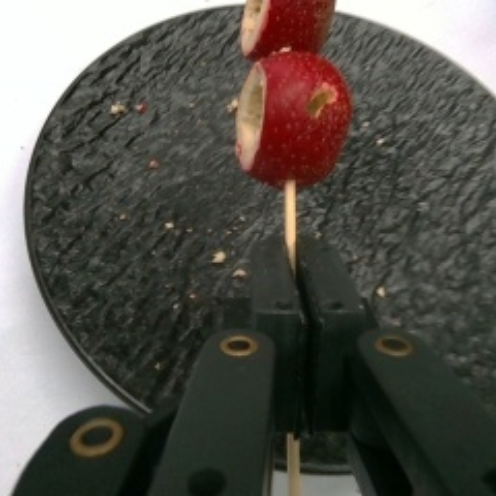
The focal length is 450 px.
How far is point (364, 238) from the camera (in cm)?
17.9
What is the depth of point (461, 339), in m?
0.156
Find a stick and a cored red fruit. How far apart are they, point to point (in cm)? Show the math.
Stick: pixel (290, 244), depth: about 10.2 cm
Cored red fruit: pixel (294, 100), depth: about 9.0 cm
Offset in the image plane: about 2.9 cm
Depth offset = 10.2 - 9.0 = 1.2 cm
Total distance = sqrt(offset in the image plane^2 + depth offset^2) = sqrt(2.9^2 + 1.2^2) = 3.1 cm
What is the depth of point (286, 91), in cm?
9.0
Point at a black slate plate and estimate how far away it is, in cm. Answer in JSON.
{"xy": [435, 209], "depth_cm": 18.6}
